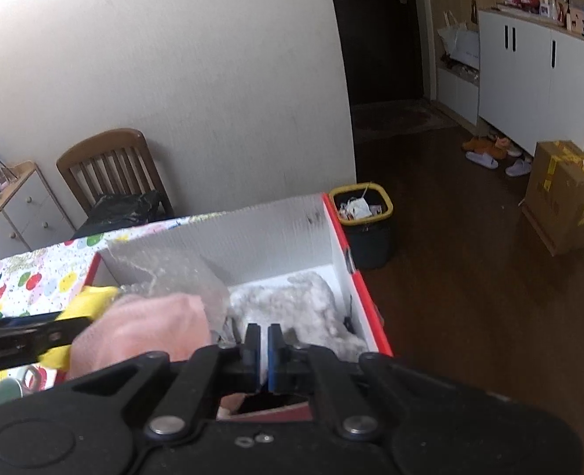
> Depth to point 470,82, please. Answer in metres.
1.96
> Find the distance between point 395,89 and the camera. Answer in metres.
2.63
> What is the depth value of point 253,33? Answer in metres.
0.93
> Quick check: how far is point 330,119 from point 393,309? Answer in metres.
0.76
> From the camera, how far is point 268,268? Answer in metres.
0.40
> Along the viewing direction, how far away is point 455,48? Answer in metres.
2.09
